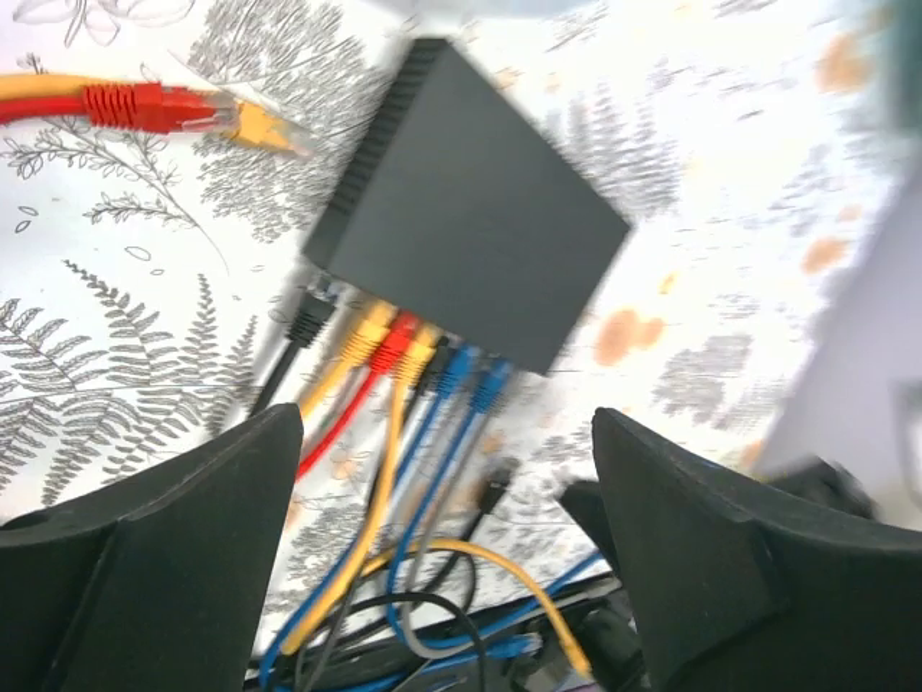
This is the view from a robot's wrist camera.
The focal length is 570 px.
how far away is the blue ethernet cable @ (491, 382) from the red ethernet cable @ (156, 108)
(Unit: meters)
0.201
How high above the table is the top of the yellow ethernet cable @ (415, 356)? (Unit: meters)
0.018
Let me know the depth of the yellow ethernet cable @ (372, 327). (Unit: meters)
0.252
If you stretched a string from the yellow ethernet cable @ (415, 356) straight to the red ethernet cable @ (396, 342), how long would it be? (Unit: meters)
0.014
